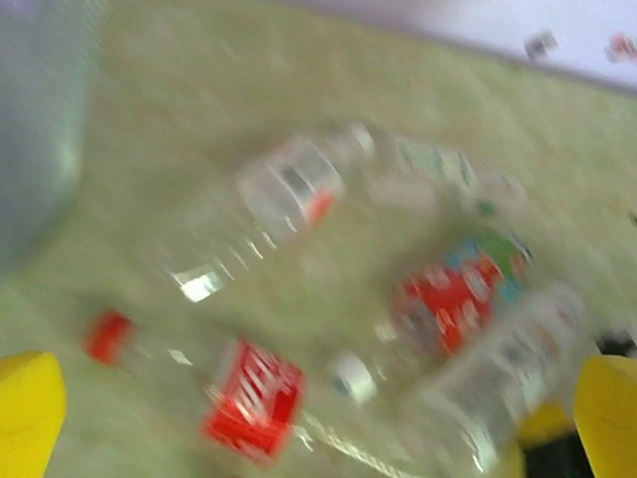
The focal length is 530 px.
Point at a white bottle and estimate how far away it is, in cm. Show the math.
Position in the image: (465, 417)
Edge pixels: (471, 350), (533, 412)
Apparent size = √((533 − 471)² + (412 − 350)²) = 88 px
Physical size ≈ 6.2 cm
Depth = focal length × physical size / apparent size = 530 × 6.2 / 88 = 37.3 cm
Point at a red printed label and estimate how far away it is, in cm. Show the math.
Position in the image: (257, 403)
Edge pixels: (219, 388), (291, 419)
Apparent size = √((291 − 219)² + (419 − 388)²) = 78 px
Physical size ≈ 4.6 cm
Depth = focal length × physical size / apparent size = 530 × 4.6 / 78 = 31.3 cm
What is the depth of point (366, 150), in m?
0.457
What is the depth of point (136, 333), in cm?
35.5
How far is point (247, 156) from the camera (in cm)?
46.2
